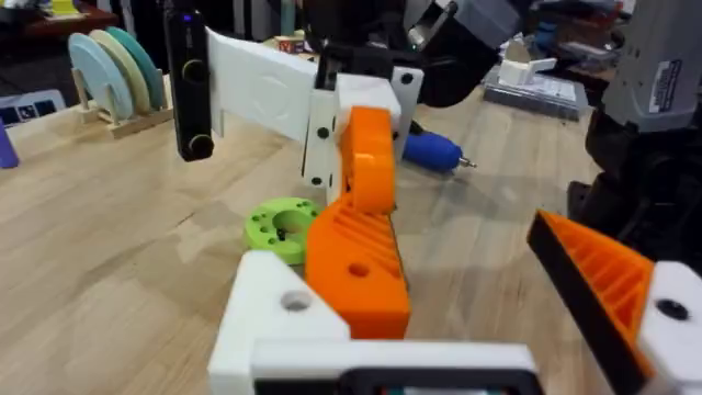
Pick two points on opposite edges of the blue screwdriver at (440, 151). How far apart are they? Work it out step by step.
True size ≈ 4.6 cm
Endpoints: (432, 170), (447, 138)
Apparent size = √((447 - 432)² + (170 - 138)²) = 35 px
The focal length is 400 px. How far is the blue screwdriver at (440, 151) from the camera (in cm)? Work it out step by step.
Distance from the camera = focal length · true size / apparent size = 400 · 4.6 / 35 = 52.6 cm
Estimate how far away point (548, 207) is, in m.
0.515
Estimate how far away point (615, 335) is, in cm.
13.7
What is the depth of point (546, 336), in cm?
35.1
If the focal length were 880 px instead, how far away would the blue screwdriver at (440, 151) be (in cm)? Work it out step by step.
Distance from the camera = focal length · true size / apparent size = 880 · 4.6 / 35 = 115.7 cm
